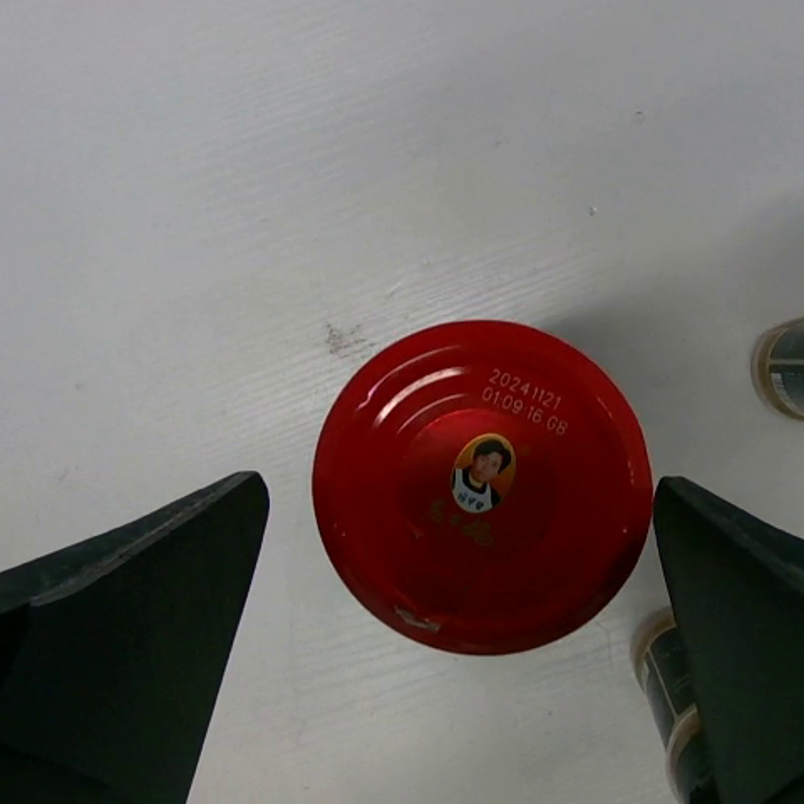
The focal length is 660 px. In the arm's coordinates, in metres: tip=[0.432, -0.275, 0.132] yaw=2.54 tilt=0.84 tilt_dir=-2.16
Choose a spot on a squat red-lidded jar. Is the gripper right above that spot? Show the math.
Squat red-lidded jar: pixel (483, 486)
Spot straight below the gripper: (459, 486)
Offset right in the image ≈ 0.005 m
Offset up in the image ≈ 0.005 m
Image right, in the arm's axes = (cos(yaw), sin(yaw)) = (cos(2.54), sin(2.54)) = (-0.824, 0.566)
Image up, in the arm's axes = (-sin(yaw), cos(yaw)) = (-0.566, -0.824)
Move = offset right × image right + offset up × image up = 0.005 × (-0.824, 0.566) + 0.005 × (-0.566, -0.824) = (-0.007, -0.001) m
New position = tip + move = (0.432, -0.275) + (-0.007, -0.001) = (0.425, -0.276) m
Distance to move = √((-0.007)² + (-0.001)²) = 0.007 m
Lined up (within 0.02 m)? 0.007 < 0.02, so yes
